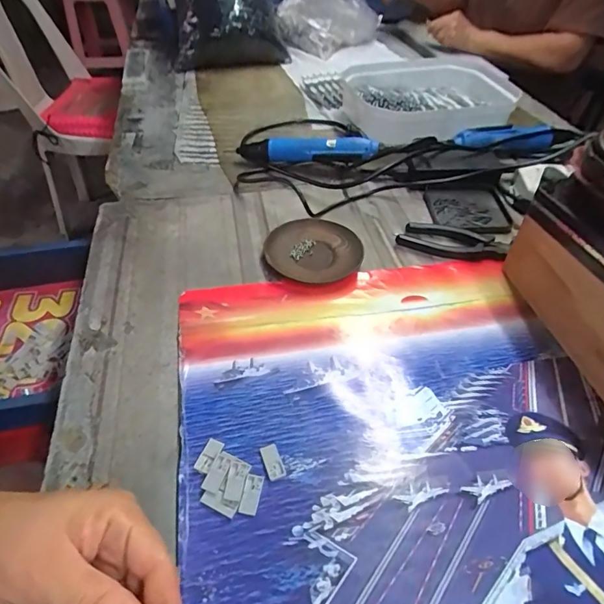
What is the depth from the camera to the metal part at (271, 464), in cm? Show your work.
Edges: (266, 445), (279, 479)
True span across the view ≈ 2.9 cm
Span in pixels = sqrt((279 - 266)^2 + (479 - 445)^2) = 36 px
Focal length ≈ 430 px
Distance = focal length * true span / span in pixels = 430 * 2.9 / 36 = 34.6 cm
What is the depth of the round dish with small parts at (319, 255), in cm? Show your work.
Edges: (262, 251), (363, 251)
True span across the view ≈ 12.3 cm
Span in pixels = 363 - 262 = 101 px
Distance = focal length * true span / span in pixels = 430 * 12.3 / 101 = 52.4 cm
